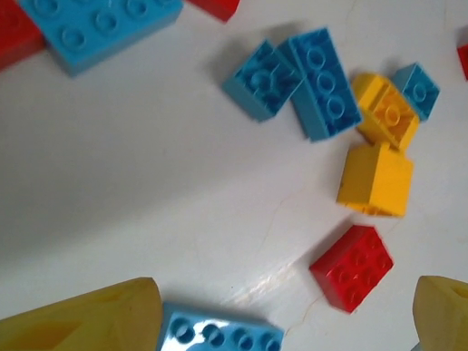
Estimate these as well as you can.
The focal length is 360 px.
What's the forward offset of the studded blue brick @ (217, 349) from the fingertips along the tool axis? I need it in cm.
Approximately 5cm.

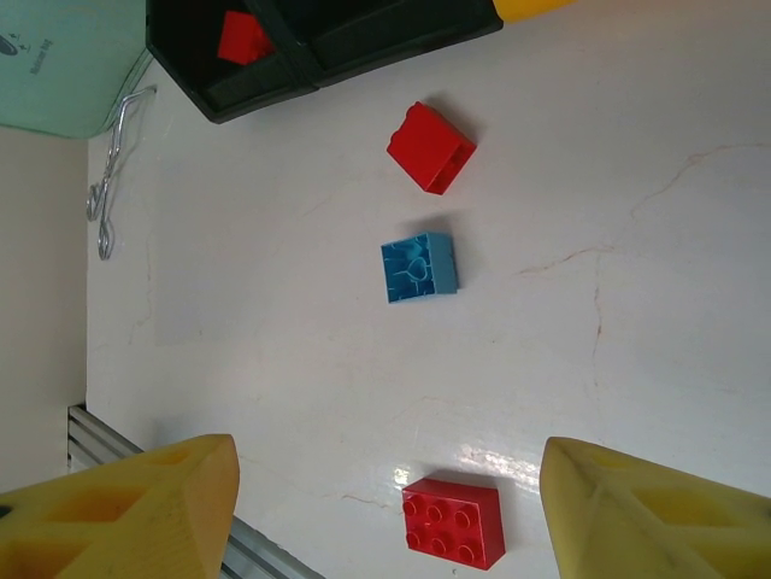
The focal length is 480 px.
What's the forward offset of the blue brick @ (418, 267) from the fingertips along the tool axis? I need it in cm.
Approximately 16cm.

